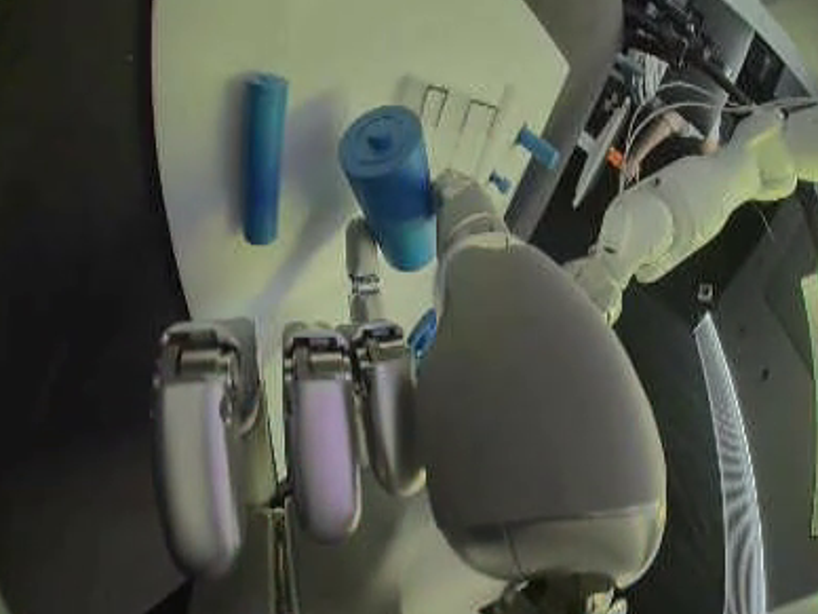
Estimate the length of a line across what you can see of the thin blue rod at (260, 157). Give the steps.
True span ~ 5.0 cm
Endpoints: (254, 244), (267, 75)
Apparent span = sqrt((267 - 254)**2 + (244 - 75)**2) = 169 px
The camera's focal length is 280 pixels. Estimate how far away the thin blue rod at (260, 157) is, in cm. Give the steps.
Depth = focal length * true span / apparent span = 280 * 5.0 / 169 = 8.3 cm
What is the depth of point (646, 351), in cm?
152.8
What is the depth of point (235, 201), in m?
0.097
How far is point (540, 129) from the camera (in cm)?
32.7
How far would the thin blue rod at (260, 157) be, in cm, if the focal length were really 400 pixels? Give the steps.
Depth = focal length * true span / apparent span = 400 * 5.0 / 169 = 11.8 cm
